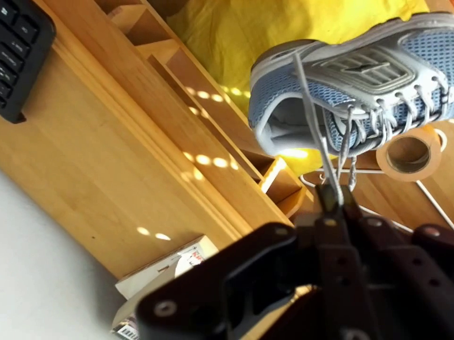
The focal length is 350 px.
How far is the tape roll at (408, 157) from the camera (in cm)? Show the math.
Actual size ≈ 11.9 cm
Edge pixels: (381, 169), (440, 144)
Apparent size = √((440 − 381)² + (169 − 144)²) = 64 px
Distance from the camera = focal length × actual size ÷ apparent size = 350 × 11.9 ÷ 64 = 65.1 cm
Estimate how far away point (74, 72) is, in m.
0.355
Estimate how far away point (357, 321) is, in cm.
7.2
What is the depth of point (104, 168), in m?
0.409
